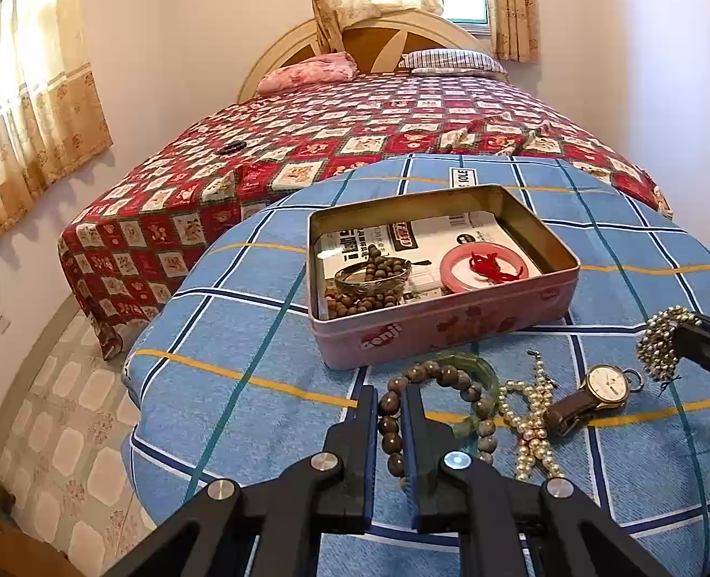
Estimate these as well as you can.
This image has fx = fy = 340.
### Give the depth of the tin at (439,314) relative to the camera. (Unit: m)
The depth is 0.209 meters.

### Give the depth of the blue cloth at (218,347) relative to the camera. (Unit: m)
The depth is 0.248 meters.

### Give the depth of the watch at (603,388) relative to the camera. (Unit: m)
The depth is 0.167 meters.

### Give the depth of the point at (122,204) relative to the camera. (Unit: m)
The depth is 0.711 meters.

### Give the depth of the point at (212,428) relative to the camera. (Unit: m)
The depth is 0.190 meters.

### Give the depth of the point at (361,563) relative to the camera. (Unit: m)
The depth is 0.122 meters.

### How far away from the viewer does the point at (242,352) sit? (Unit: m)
Somewhere near 0.244 meters.

